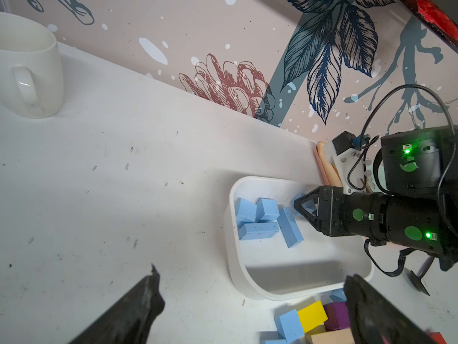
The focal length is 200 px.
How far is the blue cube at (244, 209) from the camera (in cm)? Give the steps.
Real size ≈ 3.6 cm
Edge pixels: (243, 223), (246, 200)
Size in pixels = sqrt((246 - 243)^2 + (223 - 200)^2) = 23 px
Distance from the camera = focal length * real size / size in pixels = 200 * 3.6 / 23 = 31.3 cm
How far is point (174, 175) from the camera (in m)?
0.334
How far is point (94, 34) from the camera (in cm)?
41.2
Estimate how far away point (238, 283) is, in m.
0.252
